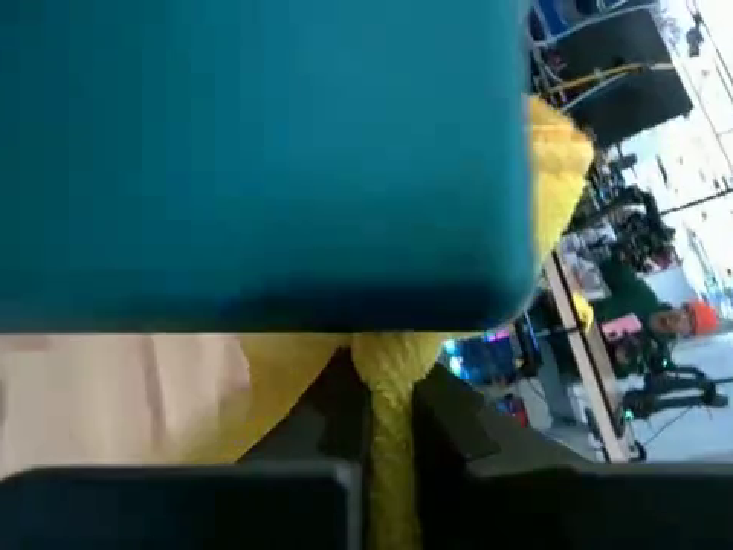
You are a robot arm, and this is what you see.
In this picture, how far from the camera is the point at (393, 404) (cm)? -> 7.9 cm from the camera.
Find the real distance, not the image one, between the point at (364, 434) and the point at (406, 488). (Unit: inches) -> 0.7 in or so.
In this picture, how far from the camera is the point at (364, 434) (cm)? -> The camera is 6.5 cm from the point at (364, 434).
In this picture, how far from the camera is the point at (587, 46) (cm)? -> 290.2 cm, roughly.
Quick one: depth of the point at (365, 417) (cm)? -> The point at (365, 417) sits about 7.0 cm away.
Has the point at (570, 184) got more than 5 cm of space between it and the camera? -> yes
